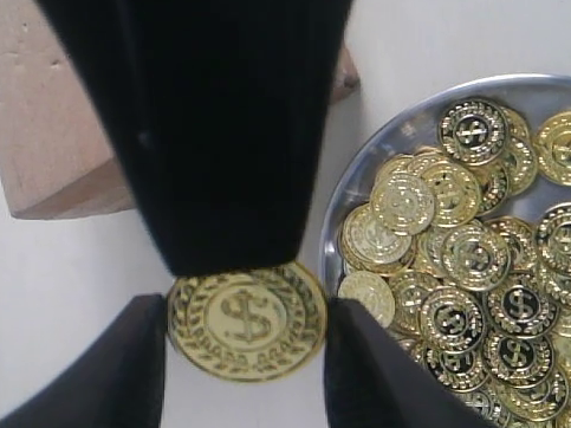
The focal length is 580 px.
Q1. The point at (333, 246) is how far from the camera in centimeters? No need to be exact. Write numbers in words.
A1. Thirty-three centimetres

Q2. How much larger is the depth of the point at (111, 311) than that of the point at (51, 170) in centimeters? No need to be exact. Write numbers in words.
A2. Thirteen centimetres

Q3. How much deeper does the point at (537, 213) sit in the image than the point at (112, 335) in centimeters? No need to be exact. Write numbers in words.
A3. Twenty centimetres

